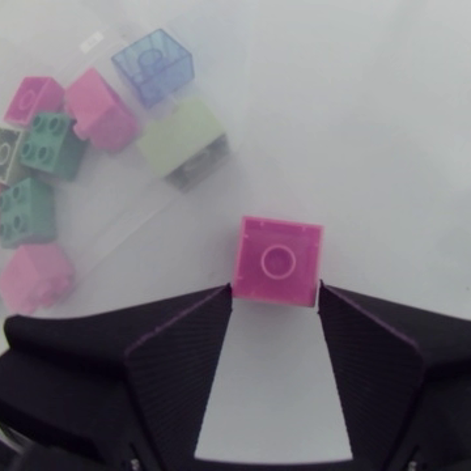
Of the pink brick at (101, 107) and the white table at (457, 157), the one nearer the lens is the pink brick.
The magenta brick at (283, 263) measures 3 cm across.
